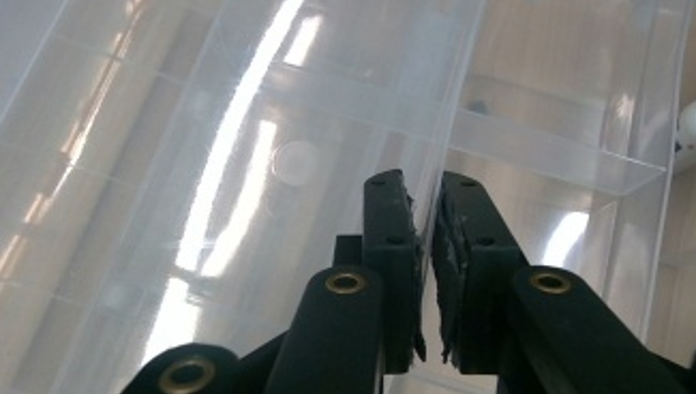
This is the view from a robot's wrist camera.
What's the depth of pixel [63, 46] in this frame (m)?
0.344 m

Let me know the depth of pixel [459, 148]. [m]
0.302 m

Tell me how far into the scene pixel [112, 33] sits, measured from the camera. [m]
0.344 m

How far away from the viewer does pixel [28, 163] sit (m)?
0.320 m

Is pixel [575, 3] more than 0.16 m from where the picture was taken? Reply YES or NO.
YES

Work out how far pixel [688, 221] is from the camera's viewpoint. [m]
0.280 m

